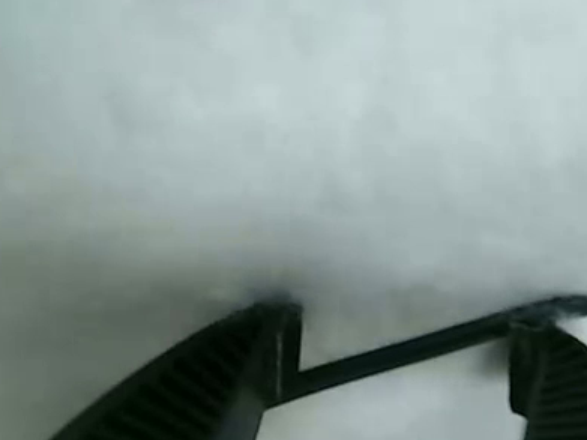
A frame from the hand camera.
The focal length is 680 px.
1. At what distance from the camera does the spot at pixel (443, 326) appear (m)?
0.128
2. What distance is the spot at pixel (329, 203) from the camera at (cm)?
12.4
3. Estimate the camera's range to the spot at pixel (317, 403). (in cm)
13.6
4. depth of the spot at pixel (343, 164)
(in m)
0.121
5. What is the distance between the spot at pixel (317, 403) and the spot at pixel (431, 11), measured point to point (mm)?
77
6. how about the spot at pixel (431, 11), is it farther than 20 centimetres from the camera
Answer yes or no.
no
